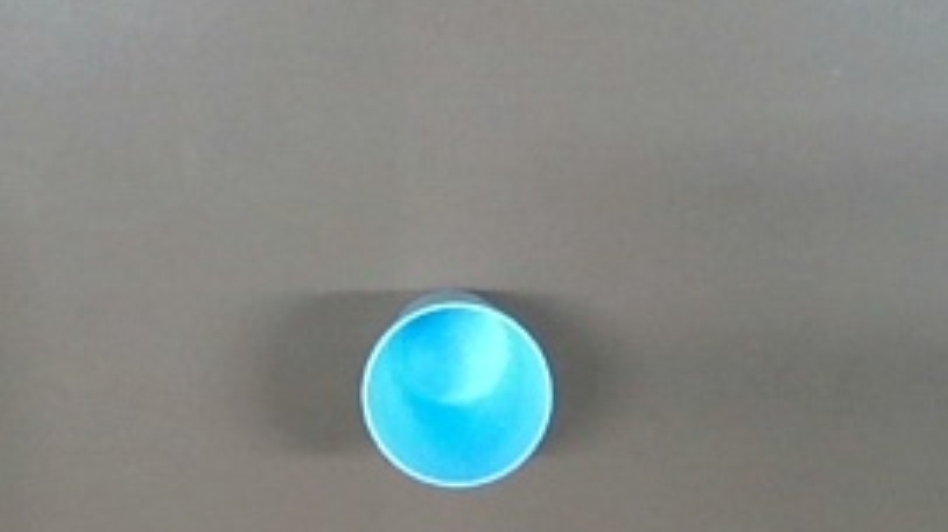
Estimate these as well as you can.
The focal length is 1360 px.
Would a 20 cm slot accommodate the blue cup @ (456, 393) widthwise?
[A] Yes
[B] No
A
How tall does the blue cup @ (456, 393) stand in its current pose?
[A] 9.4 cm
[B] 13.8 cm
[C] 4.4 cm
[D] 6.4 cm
D
